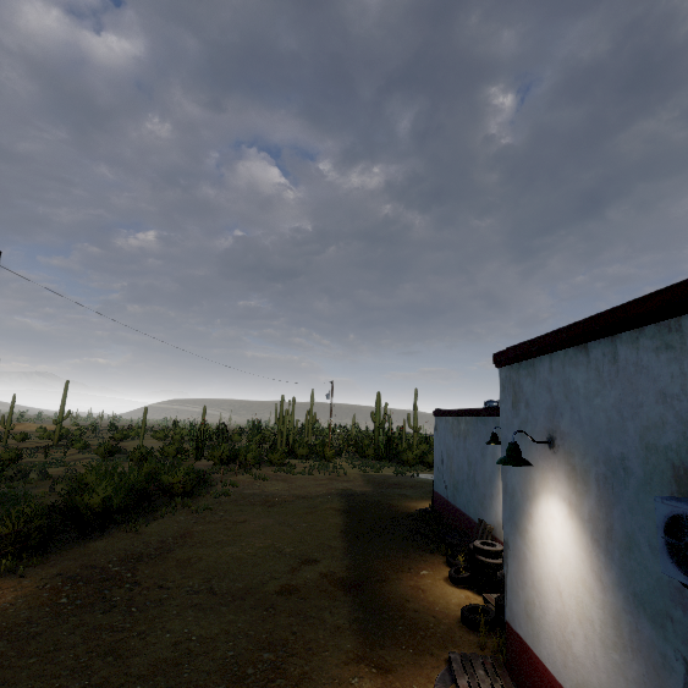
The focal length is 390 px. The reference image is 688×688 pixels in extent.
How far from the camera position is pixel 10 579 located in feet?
30.6

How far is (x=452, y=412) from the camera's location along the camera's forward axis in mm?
14657

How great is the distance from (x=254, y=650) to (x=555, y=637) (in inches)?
179

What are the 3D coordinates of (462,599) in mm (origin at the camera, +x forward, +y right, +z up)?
(8589, 2600, -5596)

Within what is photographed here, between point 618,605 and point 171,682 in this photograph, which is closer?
point 618,605

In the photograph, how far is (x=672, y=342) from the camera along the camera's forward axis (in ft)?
11.0

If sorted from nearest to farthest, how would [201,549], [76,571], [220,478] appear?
[76,571] < [201,549] < [220,478]

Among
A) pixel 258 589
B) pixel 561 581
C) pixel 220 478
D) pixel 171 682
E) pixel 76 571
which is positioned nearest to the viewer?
pixel 561 581

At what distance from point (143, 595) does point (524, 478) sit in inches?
317

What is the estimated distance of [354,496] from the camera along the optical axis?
19.3 meters

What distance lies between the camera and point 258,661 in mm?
6149

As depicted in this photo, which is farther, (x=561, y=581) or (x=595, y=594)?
(x=561, y=581)

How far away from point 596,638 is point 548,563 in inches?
40.0

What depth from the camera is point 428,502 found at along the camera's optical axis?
1882 cm

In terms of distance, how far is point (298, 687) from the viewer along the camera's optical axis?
5.67 meters

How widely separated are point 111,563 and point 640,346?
40.8 ft

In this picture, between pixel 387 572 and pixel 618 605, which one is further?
pixel 387 572

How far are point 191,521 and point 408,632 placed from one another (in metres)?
10.1

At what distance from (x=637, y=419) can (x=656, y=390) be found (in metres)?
0.37

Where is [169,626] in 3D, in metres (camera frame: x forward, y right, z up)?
(7.09, -3.10, -5.03)

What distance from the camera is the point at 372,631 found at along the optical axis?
719cm

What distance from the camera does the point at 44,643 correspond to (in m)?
6.59

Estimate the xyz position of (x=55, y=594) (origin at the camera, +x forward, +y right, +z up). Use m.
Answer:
(8.31, -5.98, -5.21)
